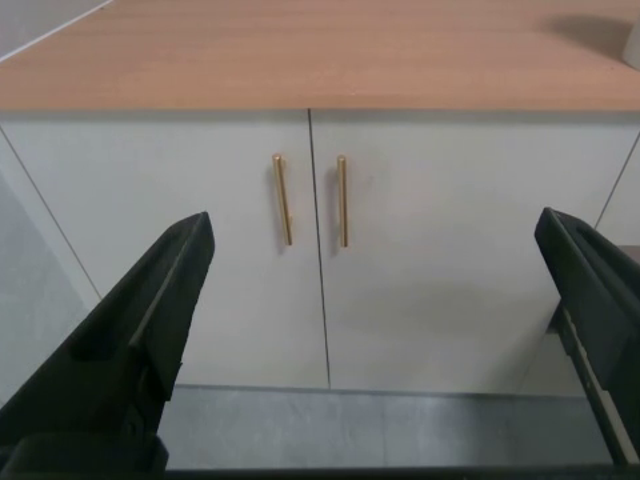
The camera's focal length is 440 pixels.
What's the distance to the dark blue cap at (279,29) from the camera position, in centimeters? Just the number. No dark blue cap in view
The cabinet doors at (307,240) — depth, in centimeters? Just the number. 61.5
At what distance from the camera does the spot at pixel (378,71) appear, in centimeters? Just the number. 51.2
